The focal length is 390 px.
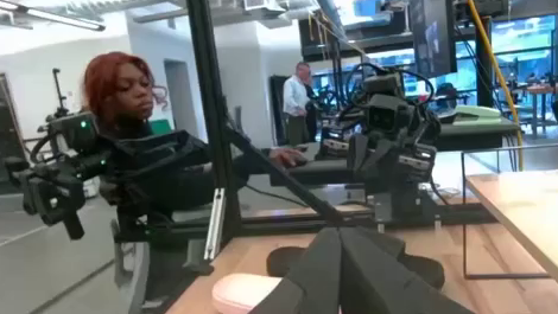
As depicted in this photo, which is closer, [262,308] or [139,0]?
[262,308]

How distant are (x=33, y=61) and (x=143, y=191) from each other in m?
5.038

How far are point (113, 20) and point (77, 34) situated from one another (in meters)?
0.458

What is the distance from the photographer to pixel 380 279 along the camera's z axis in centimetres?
7.2

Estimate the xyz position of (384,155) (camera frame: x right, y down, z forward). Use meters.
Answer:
(0.157, -0.001, 0.566)

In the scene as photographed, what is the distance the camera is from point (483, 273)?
521 mm

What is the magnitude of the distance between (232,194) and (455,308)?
0.752m

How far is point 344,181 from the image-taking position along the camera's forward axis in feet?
3.703

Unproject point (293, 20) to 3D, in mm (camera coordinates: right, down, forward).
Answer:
(193, -1671, 4817)

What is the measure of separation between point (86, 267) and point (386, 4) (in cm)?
427.5

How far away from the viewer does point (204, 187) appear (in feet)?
2.986

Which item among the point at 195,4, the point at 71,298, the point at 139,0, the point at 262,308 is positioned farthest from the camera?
the point at 139,0

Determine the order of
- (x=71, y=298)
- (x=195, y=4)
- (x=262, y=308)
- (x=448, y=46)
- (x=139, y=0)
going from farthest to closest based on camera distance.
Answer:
(x=139, y=0) > (x=71, y=298) > (x=448, y=46) > (x=195, y=4) > (x=262, y=308)

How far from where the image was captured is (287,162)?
1209 mm

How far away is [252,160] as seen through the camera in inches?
32.09

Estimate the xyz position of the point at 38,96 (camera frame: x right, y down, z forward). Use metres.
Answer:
(-2.939, -0.736, 4.988)

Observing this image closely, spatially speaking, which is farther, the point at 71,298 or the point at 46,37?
the point at 46,37

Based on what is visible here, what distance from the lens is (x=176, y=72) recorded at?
16.911ft

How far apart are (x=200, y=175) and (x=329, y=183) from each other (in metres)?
0.407

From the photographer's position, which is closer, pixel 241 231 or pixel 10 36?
pixel 241 231

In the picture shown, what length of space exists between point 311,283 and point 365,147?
1.729ft

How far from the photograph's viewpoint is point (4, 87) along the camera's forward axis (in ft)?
16.086

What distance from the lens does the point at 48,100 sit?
500.1 cm
